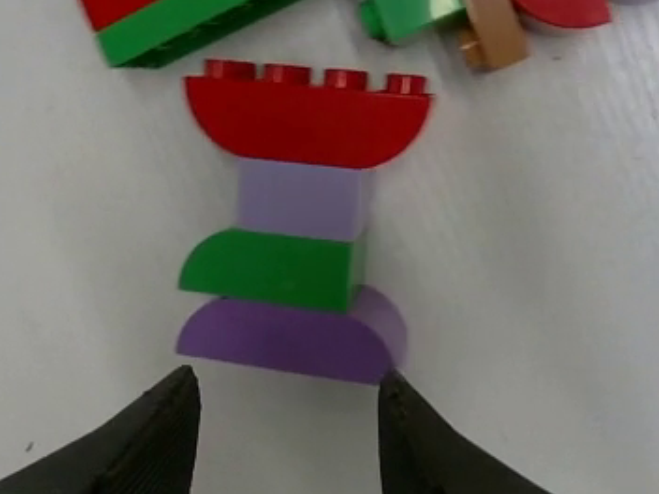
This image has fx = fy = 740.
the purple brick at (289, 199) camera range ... 19.0 cm
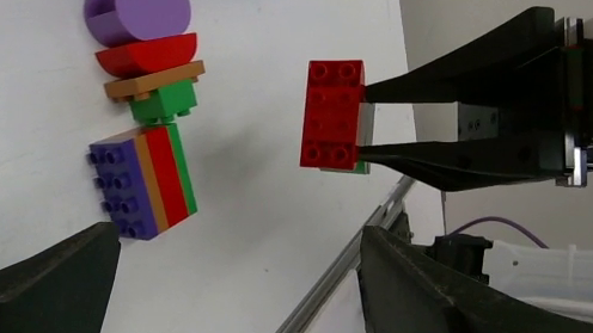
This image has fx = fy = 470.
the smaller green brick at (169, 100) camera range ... 30.3 cm
